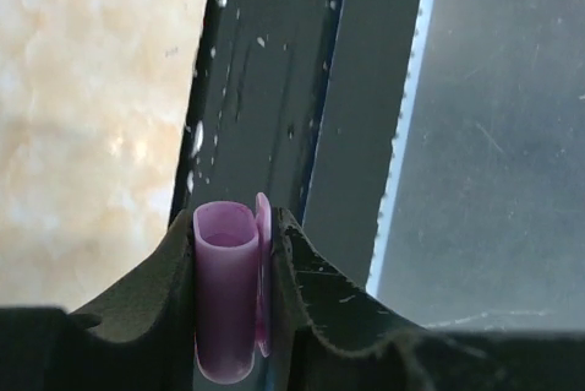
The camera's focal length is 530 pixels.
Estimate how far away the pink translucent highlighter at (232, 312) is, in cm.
12.9
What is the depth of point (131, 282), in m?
0.094
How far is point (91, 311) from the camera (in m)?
0.080
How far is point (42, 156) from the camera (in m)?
0.188
